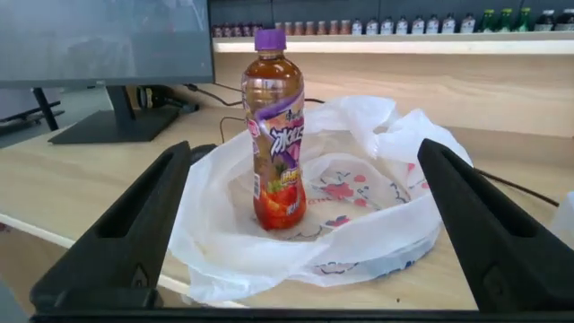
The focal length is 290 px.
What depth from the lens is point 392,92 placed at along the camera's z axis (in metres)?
0.61

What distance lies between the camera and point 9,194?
0.44 meters

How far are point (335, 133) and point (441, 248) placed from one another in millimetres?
208

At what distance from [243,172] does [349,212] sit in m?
0.16

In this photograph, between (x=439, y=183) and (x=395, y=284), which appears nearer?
(x=439, y=183)

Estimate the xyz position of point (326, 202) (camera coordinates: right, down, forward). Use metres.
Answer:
(0.053, 0.057, 0.385)

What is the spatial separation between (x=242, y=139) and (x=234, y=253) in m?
0.18

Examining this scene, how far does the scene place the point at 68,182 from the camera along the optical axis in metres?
0.47

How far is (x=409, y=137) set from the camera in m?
0.36

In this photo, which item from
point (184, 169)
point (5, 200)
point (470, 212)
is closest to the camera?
point (470, 212)

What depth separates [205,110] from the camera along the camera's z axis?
75.7cm

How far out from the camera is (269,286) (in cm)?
22.7

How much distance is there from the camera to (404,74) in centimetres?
58.5

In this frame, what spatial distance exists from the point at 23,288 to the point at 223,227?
669mm

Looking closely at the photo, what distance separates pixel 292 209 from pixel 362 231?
0.305ft

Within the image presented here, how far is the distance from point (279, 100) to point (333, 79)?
0.40 m

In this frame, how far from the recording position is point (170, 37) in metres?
0.58

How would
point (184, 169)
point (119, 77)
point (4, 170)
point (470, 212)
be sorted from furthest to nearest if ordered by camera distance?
point (119, 77)
point (4, 170)
point (184, 169)
point (470, 212)

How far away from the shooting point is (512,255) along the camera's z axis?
0.227 ft

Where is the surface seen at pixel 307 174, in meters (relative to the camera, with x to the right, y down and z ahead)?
(0.031, 0.023, 0.442)

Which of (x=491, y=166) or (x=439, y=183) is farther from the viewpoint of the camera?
(x=491, y=166)

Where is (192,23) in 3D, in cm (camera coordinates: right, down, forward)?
(-18.4, -26.4, 56.8)

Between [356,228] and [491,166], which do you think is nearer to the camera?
[356,228]
